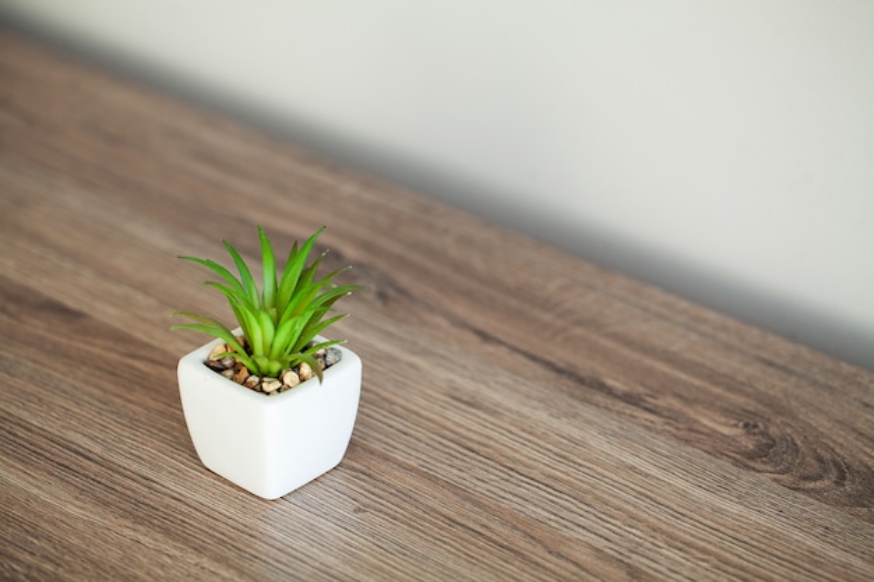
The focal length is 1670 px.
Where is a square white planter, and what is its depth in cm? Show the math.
Pixel: (270, 424)
Edge pixels: (186, 420), (353, 426)
Apparent span = √((353 - 186)² + (426 - 420)²) = 167 px
Actual span ≈ 7.2 cm
Distance = focal length · actual span / apparent span = 1670 · 7.2 / 167 = 72.0 cm
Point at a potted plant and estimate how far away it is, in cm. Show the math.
Pixel: (271, 374)
Edge pixels: (263, 229), (265, 497)
Apparent span = √((265 - 263)² + (497 - 229)²) = 268 px
Actual span ≈ 11.5 cm
Distance = focal length · actual span / apparent span = 1670 · 11.5 / 268 = 71.7 cm
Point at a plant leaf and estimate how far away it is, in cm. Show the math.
Pixel: (267, 271)
Edge pixels: (260, 225), (270, 309)
Apparent span = √((270 - 260)² + (309 - 225)²) = 85 px
Actual span ≈ 3.6 cm
Distance = focal length · actual span / apparent span = 1670 · 3.6 / 85 = 70.7 cm
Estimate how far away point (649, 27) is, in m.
0.900
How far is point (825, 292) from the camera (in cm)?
90.7
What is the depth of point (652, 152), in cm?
93.1
